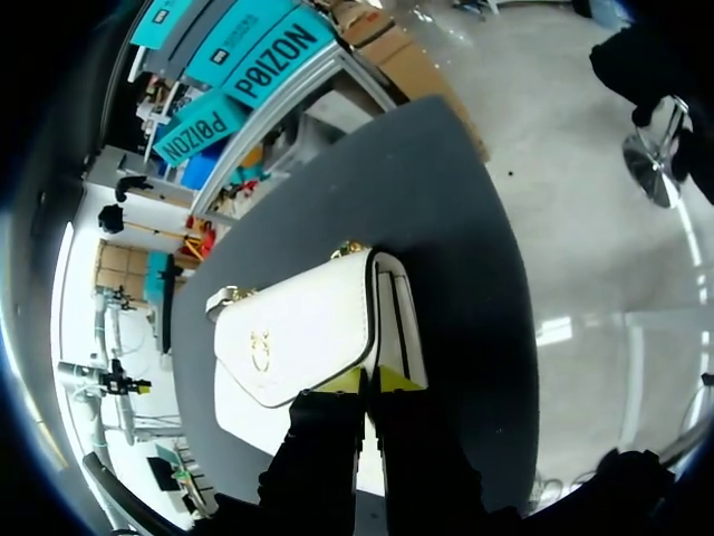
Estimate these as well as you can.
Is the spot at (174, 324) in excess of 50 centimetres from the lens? yes
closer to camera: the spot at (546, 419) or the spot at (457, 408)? the spot at (457, 408)
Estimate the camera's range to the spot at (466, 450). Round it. 11 centimetres
